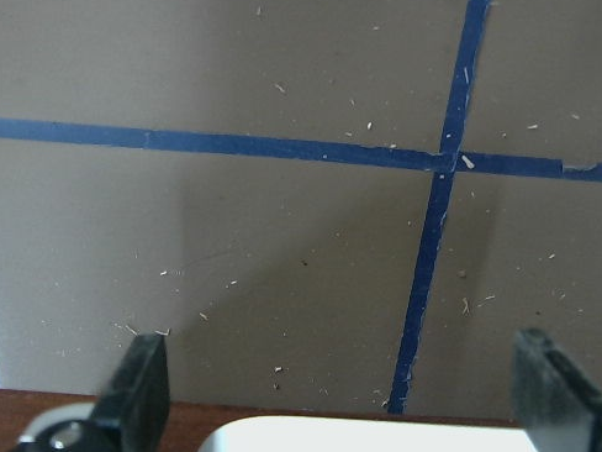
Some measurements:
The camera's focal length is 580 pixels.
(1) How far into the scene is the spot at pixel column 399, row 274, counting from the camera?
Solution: Around 0.300 m
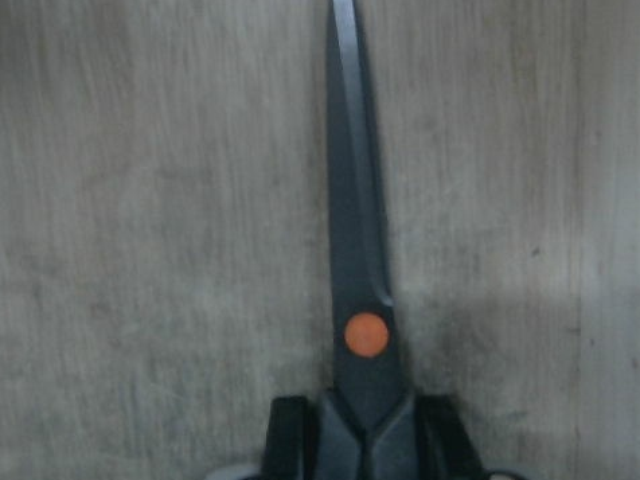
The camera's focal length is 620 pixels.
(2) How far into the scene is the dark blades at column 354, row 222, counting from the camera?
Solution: Around 0.140 m
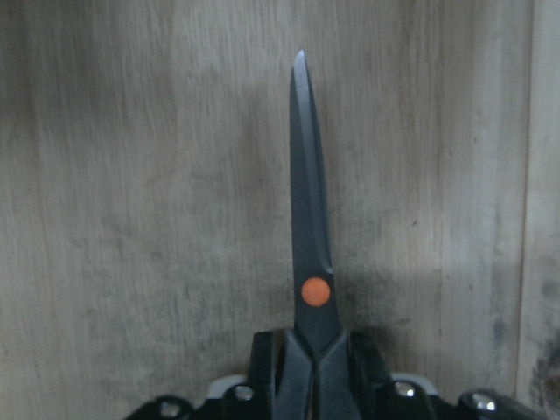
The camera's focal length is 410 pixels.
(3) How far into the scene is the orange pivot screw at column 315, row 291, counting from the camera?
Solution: Around 0.142 m
